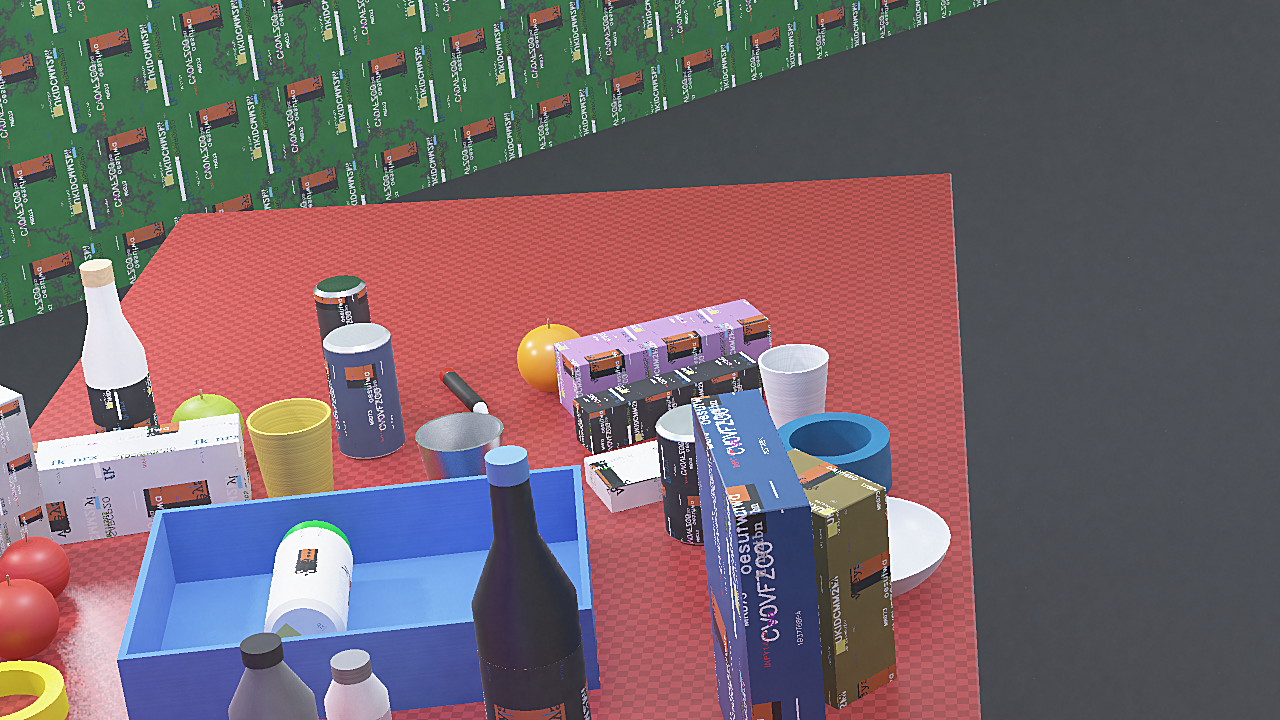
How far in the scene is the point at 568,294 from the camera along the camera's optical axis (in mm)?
2800

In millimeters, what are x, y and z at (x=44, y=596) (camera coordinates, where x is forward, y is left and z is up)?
(2148, 510, -203)

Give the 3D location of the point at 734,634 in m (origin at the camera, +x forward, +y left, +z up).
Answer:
(1.813, -0.068, -0.199)

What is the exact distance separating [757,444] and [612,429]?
0.630m

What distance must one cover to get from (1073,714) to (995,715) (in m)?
0.099

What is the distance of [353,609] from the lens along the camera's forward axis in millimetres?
2182

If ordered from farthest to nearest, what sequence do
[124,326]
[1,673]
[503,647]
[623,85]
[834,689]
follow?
[623,85]
[124,326]
[1,673]
[834,689]
[503,647]

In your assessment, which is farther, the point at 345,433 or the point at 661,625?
the point at 345,433

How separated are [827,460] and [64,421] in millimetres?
845

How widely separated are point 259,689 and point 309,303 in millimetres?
1096

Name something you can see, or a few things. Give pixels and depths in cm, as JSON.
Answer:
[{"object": "bottle", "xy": [355, 689], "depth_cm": 189.0}, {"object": "box", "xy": [654, 397], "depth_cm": 243.0}]

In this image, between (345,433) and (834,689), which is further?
(345,433)

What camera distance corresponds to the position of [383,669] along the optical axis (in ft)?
6.600

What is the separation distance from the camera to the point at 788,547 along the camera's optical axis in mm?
1721

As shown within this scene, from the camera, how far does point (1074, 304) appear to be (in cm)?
440.7

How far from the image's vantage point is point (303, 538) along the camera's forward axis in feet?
7.107

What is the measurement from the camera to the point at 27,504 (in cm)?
226.9

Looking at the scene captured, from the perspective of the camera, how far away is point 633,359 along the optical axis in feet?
8.127
